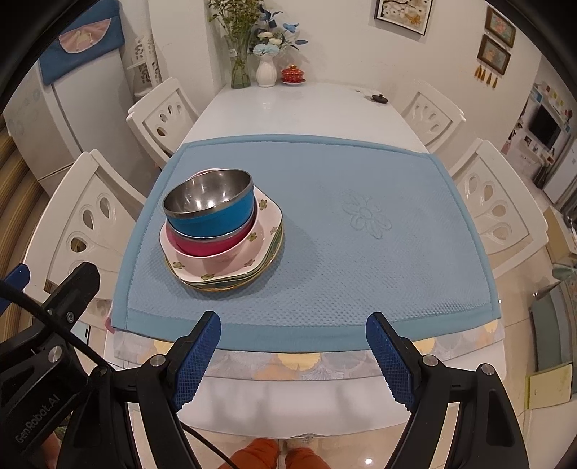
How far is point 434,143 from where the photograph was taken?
0.60m

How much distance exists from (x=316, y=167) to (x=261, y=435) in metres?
0.48

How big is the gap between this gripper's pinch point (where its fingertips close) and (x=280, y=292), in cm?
17.7

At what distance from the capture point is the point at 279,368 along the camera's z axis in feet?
0.84

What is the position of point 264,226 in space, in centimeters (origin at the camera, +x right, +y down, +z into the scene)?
(-3.7, -4.0, 31.4)

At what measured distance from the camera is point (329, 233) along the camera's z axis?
0.36 m

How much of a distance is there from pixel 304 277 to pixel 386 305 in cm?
12.9

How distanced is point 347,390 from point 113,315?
14.54 inches

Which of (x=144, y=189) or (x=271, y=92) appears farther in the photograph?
(x=144, y=189)

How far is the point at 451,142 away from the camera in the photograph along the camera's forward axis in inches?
20.80

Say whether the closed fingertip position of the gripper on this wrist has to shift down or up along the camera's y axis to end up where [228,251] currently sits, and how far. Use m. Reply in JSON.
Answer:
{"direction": "up", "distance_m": 0.040}

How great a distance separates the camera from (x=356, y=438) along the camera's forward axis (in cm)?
21.0

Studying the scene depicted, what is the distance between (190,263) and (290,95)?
757 mm

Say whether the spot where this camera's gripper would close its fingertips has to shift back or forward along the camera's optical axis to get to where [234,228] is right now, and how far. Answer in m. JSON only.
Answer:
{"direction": "forward", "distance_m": 0.109}

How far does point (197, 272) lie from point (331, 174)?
32.0 cm

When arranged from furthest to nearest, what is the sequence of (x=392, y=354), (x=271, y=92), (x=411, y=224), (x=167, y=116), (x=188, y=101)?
(x=271, y=92) → (x=188, y=101) → (x=167, y=116) → (x=411, y=224) → (x=392, y=354)

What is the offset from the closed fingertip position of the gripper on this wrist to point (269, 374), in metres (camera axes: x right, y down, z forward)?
(-0.028, 0.116, 0.123)

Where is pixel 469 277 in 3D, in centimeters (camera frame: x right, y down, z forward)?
(33.9, 4.3, 31.8)

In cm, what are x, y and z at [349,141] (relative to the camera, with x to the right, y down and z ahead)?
(15.0, -28.9, 49.8)

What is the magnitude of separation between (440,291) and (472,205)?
34.7 centimetres

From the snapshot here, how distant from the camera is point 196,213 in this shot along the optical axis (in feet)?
0.67

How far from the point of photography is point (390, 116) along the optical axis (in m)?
0.65

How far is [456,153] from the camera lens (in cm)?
51.2

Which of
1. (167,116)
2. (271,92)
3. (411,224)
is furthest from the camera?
(271,92)

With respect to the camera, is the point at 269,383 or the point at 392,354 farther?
the point at 269,383

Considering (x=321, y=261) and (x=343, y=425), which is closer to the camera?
(x=343, y=425)

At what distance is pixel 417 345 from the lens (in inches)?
10.55
